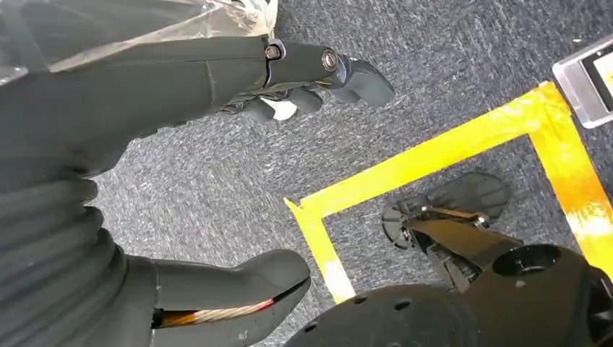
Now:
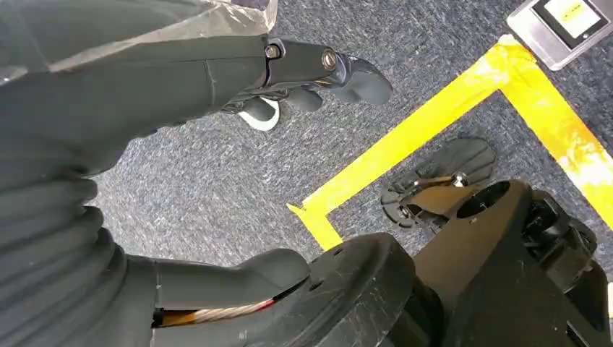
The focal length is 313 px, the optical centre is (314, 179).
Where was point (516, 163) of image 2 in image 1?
[525, 210]
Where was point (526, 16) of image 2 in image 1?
[573, 68]
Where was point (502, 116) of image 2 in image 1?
[523, 160]
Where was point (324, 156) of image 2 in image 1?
[334, 159]
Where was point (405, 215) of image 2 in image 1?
[406, 238]
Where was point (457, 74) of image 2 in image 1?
[489, 108]
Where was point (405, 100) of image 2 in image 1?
[430, 123]
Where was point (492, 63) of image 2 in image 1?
[526, 107]
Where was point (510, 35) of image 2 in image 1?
[552, 82]
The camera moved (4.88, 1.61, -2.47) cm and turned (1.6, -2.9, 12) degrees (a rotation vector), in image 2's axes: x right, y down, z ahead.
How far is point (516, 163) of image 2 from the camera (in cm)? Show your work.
Match in image 1: (525, 210)
Lens distortion: small
With the camera's turn undone = (525, 210) rotated by (-1.6, 2.9, -12) degrees = (552, 172)
Shift in x = 552 - 516 = 36 px
Pixels from centre = 552 - 314 = 238 px
Depth = (focal length · move right - pixels from centre · move ahead) / shift = (313 · 4.88 - 238 · (-2.47)) / 36 = (1527.44 - (-587.86)) / 36 = 2115.3 / 36 = 58.8 cm
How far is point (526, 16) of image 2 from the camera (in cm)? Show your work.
Match in image 1: (573, 68)
Lens distortion: small
With the camera's turn undone = (573, 68) rotated by (-1.6, 2.9, -12) degrees = (568, 19)
Shift in x = 568 - 526 = 42 px
Pixels from centre = 568 - 314 = 254 px
Depth = (focal length · move right - pixels from centre · move ahead) / shift = (313 · 4.88 - 254 · (-2.47)) / 42 = (1527.44 - (-627.38)) / 42 = 2154.82 / 42 = 51.3 cm
